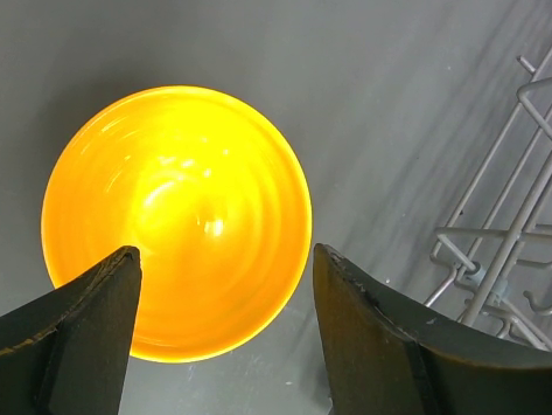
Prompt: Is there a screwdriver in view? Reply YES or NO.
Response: NO

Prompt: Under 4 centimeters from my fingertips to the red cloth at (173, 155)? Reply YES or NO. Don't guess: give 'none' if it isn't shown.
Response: none

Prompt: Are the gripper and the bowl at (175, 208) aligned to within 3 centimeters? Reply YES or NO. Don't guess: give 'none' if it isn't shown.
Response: NO

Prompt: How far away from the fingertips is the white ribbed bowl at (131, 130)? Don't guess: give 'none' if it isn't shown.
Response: none

